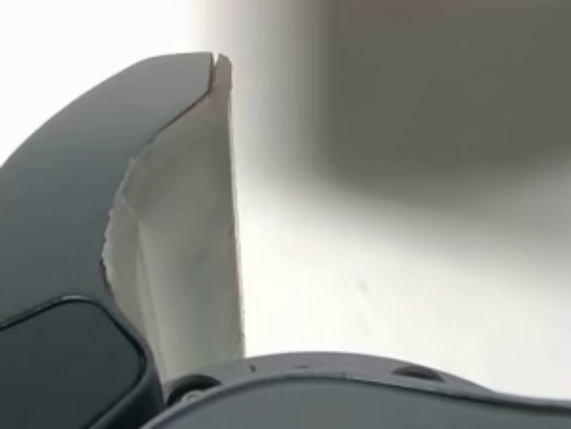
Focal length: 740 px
pixel (74, 6) camera distance (meters): 0.214
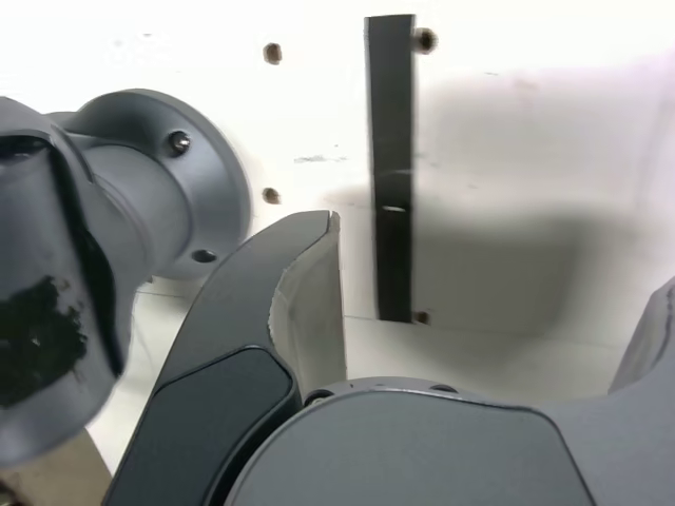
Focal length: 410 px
pixel (187, 141) camera distance (meters): 0.194
